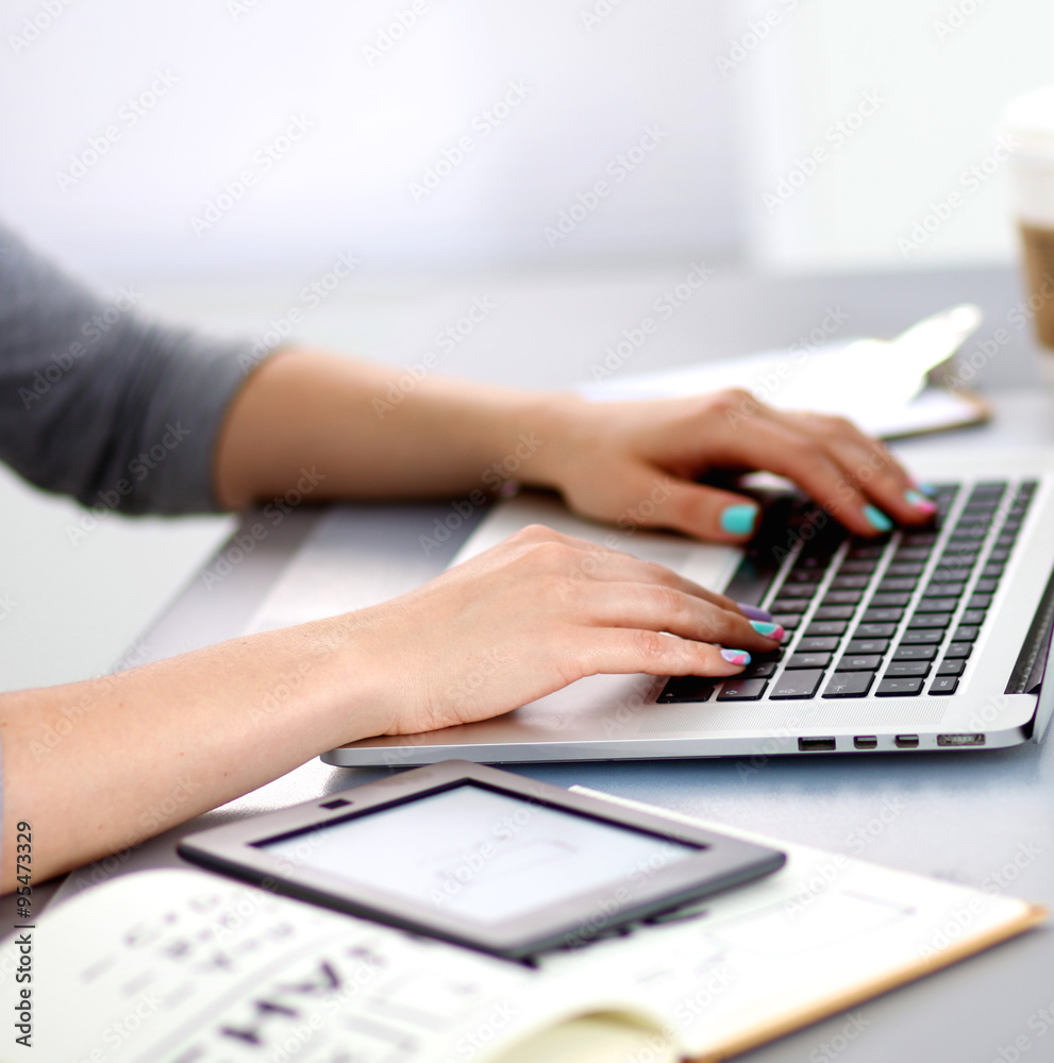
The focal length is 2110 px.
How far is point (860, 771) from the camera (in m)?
0.737
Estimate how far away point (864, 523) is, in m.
0.941
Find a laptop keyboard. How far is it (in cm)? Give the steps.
Pixel: (869, 597)
Edges: (658, 696), (1035, 489)
Span in the image = sqrt((1035 - 658)^2 + (696 - 489)^2) = 430 px
Real span ≈ 17.5 cm
Depth = focal length * real span / span in the image = 2110 * 17.5 / 430 = 85.9 cm
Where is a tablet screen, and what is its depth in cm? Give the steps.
Pixel: (482, 854)
Edges: (258, 844), (696, 854)
Span in the image = sqrt((696 - 258)^2 + (854 - 844)^2) = 438 px
Real span ≈ 13.8 cm
Depth = focal length * real span / span in the image = 2110 * 13.8 / 438 = 66.5 cm
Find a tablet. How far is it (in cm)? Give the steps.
Pixel: (481, 859)
Edges: (179, 846), (774, 867)
Span in the image = sqrt((774 - 179)^2 + (867 - 846)^2) = 595 px
Real span ≈ 18.6 cm
Depth = focal length * real span / span in the image = 2110 * 18.6 / 595 = 66.0 cm
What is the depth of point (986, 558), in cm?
88.3
